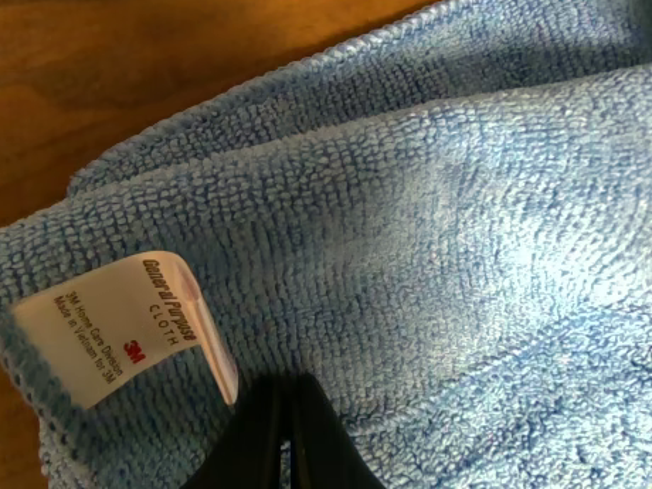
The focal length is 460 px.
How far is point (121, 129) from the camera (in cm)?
9.1
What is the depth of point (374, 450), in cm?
9.4
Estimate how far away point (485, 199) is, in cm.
9.2
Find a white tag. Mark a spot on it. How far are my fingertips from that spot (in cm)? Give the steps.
Where the fingertips would meet: at (276, 397), depth ≈ 9.5 cm
White tag: at (131, 326), depth ≈ 7.9 cm
Forward = object depth − fingertip depth = 7.9 − 9.5 = -1.6 cm
Right of the fingertips ≈ -2.5 cm
Down from the fingertips ≈ -1.8 cm
Straight-line distance = √(forward² + right² + down²) = √((-1.6)² + (-2.5)² + (-1.8)²) = 3.5 cm
